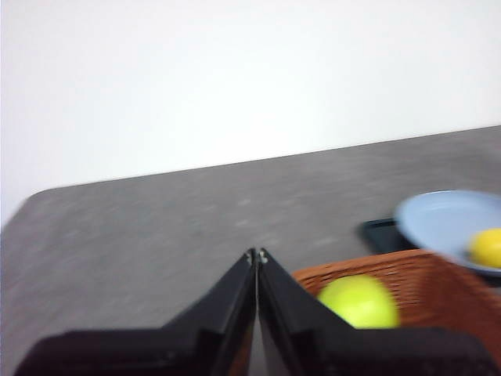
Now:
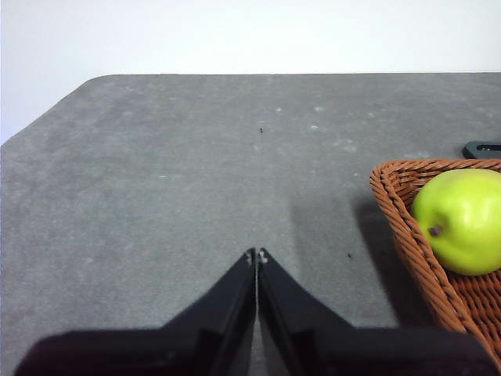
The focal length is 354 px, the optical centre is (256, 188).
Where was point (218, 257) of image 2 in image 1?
out of view
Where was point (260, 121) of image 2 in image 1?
[194, 224]
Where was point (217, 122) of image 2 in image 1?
[156, 231]
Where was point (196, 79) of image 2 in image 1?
[131, 183]
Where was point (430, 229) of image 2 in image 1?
hidden
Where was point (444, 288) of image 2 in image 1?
out of view
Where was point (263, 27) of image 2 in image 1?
[187, 132]
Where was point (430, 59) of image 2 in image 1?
[330, 139]
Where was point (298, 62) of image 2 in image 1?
[222, 155]
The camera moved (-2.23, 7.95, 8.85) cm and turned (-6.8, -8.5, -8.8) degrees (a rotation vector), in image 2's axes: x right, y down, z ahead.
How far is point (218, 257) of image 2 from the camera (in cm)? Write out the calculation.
Match in image 1: out of view, so can't triangulate
Estimated depth ≈ 29.8 cm
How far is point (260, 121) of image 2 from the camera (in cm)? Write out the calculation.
Match in image 1: (194, 224)
Lens distortion: small
Corrected for the turn = (194, 224) rotated by (6.8, 8.5, 8.8) degrees = (246, 176)
Disparity in y = 176 − 121 = 55 px
Pixels from centre = 176 − 188 = -12 px
Depth = (focal length × move down − pixels from centre × move ahead) / disparity = (354 × 7.95 − (-12) × 8.85) / 55 = (2814.3 − (-106.2)) / 55 = 2920.5 / 55 = 53.1 cm
